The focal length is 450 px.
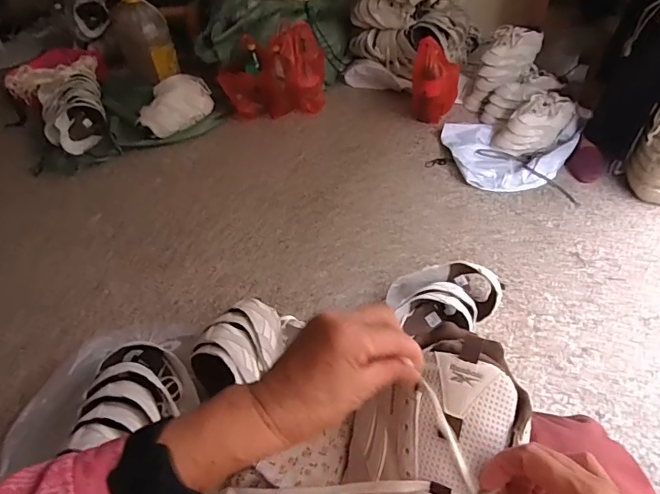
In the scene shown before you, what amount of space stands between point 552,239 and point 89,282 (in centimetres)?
117.7

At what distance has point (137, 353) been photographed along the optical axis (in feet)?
3.089

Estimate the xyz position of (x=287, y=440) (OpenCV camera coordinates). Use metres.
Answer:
(-0.027, 0.122, 0.287)

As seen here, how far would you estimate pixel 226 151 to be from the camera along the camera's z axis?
1.520 metres

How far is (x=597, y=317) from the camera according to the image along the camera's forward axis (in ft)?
3.277

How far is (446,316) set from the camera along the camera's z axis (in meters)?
0.997

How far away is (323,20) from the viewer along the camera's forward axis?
1789mm

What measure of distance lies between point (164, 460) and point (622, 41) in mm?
1663

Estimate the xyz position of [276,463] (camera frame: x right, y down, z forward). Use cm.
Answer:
(-4.6, 18.6, 39.0)

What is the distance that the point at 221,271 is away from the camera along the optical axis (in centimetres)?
115.4

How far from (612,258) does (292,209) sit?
84.1cm

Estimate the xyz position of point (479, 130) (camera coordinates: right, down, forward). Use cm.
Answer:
(50.2, -39.2, 152.6)

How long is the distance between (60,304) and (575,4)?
1.944m

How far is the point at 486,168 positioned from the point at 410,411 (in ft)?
3.794

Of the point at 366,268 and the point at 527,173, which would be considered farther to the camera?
the point at 527,173

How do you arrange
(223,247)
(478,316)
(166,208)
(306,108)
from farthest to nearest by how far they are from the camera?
(306,108) > (166,208) > (223,247) > (478,316)

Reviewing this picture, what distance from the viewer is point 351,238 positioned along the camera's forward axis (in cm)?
122.1

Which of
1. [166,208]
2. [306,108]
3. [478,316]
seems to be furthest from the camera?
[306,108]

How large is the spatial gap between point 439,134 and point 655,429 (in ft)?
3.424

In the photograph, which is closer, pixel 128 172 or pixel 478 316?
pixel 478 316

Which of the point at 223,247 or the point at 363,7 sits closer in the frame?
the point at 223,247

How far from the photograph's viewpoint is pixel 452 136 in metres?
1.516

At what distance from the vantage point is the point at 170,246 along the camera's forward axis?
4.021ft
